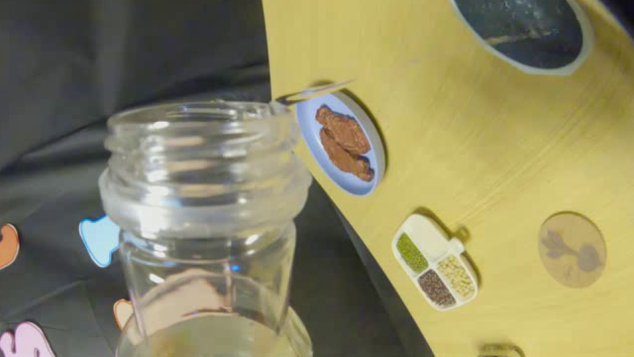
The estimated distance from the blue plate @ 342,144 to the surface at 482,264 is 11.1 in.
The camera sees the white divided dish @ 434,262 at a depth of 16.4 in.
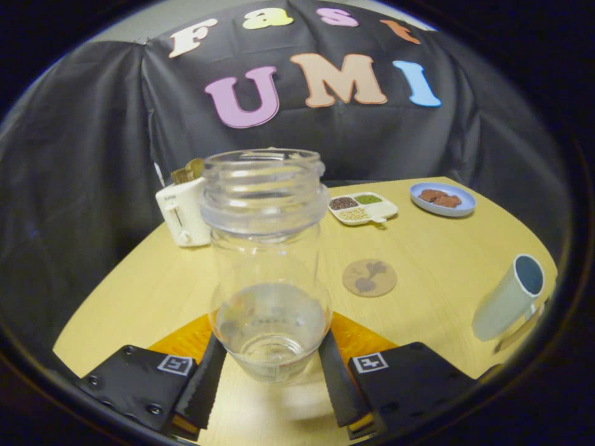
The estimated distance from the desk @ 432,259 to the white toaster @ 182,214 is 18.7 in.
The camera sees the white toaster @ 182,214 at a depth of 14.2 in.
